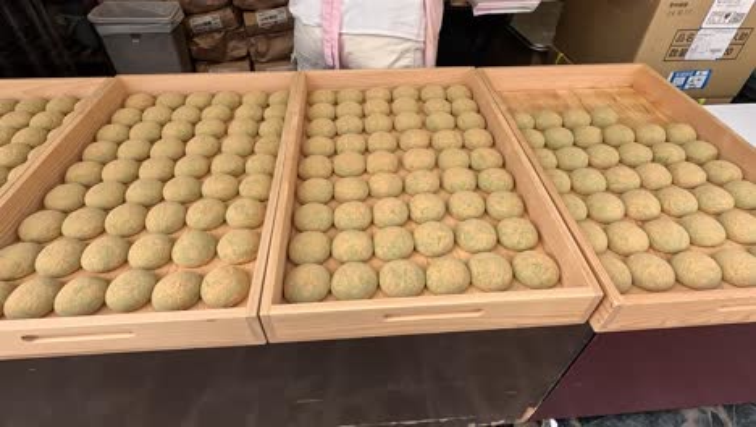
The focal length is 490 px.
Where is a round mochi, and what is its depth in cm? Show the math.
Pixel: (697, 270)
Edges: (671, 259), (721, 280)
Apparent span = √((721 − 671)² + (280 − 259)²) = 54 px
Actual span ≈ 6.8 cm
Distance from the camera = focal length × actual span ÷ apparent span = 490 × 6.8 ÷ 54 = 61.7 cm
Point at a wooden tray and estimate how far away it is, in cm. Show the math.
Pixel: (425, 308)
Edges: (277, 217), (593, 279)
Apparent span = √((593 − 277)² + (279 − 217)²) = 322 px
Actual span ≈ 35.6 cm
Distance from the camera = focal length × actual span ÷ apparent span = 490 × 35.6 ÷ 322 = 54.2 cm
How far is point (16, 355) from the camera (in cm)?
53.0
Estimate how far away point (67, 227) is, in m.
0.643
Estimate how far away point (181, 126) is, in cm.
79.8
